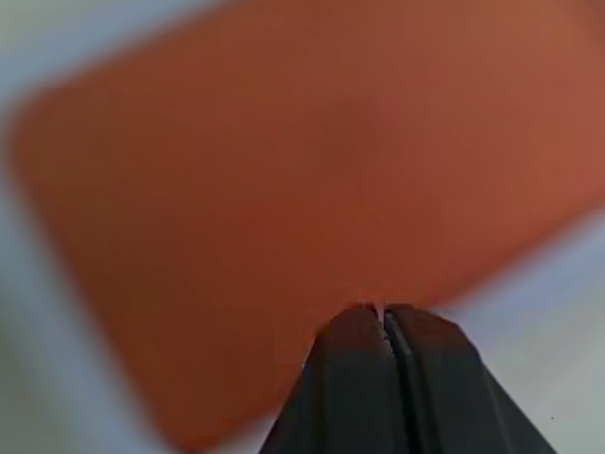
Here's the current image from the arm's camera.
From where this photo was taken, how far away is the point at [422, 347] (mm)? 76 millimeters
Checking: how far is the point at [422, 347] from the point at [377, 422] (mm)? 12 millimeters
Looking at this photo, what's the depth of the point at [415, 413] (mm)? 67 millimeters
